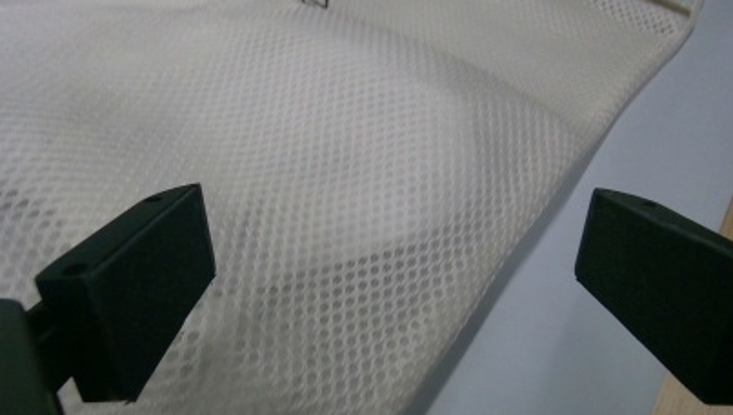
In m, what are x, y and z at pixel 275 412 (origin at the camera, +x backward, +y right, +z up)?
(-0.113, -0.026, -0.060)

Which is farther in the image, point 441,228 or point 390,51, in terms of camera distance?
point 390,51

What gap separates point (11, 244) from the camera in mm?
119

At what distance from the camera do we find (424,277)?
13.5cm

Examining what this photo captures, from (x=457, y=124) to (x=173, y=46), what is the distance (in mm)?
142

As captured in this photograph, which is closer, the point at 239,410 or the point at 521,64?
the point at 239,410

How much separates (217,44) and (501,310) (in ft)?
0.576

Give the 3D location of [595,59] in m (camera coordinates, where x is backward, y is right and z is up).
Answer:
(-0.214, 0.125, 0.081)

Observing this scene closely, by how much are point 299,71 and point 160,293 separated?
13.0 centimetres

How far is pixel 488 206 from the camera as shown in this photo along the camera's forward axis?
0.146 m

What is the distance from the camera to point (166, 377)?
0.112 metres

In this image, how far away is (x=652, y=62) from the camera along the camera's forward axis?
0.210 m

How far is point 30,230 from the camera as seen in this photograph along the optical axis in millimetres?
124

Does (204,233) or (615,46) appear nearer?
(204,233)

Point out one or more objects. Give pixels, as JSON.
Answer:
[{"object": "mesh", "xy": [346, 175]}]

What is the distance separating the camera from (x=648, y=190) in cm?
17.4

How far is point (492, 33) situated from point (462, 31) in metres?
0.016

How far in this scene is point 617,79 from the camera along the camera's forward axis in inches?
7.91
